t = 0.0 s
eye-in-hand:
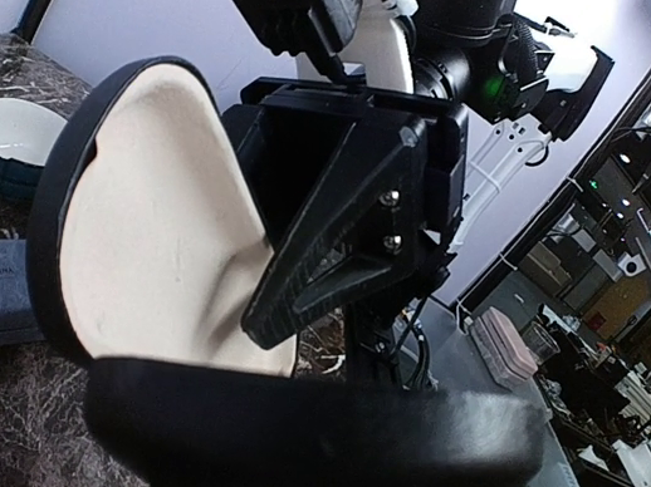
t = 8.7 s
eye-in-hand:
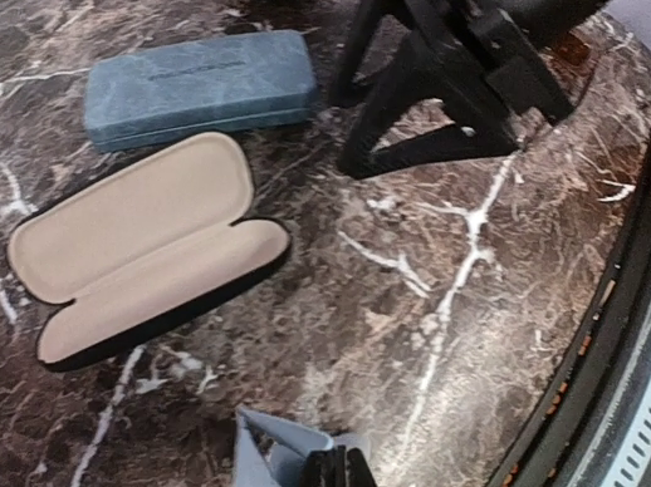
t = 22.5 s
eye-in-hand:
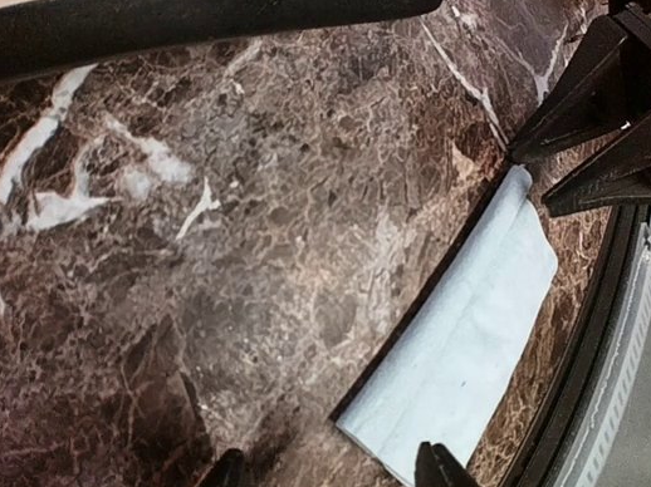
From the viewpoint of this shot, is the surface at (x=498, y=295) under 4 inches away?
No
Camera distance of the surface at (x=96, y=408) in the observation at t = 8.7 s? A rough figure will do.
9 inches
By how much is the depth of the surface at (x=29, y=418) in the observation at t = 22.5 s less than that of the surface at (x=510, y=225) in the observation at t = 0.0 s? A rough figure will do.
28 inches
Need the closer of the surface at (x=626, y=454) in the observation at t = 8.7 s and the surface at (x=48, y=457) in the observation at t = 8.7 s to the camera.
The surface at (x=48, y=457) in the observation at t = 8.7 s
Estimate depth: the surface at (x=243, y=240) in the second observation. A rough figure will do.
10 inches
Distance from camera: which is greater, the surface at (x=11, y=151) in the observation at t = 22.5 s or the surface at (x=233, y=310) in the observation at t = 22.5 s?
The surface at (x=233, y=310) in the observation at t = 22.5 s
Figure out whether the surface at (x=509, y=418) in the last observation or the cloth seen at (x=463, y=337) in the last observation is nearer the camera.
The cloth seen at (x=463, y=337) in the last observation
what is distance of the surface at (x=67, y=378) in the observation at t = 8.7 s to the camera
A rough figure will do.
9 inches
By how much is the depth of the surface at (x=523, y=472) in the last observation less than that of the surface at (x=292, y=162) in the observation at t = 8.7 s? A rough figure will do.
4 inches
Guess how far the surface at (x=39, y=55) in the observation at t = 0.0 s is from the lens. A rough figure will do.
22 inches
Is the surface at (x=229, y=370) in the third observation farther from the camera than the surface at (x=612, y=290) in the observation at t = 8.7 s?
No
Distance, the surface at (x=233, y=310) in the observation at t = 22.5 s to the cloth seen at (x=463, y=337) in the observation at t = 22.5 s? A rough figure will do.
3 inches
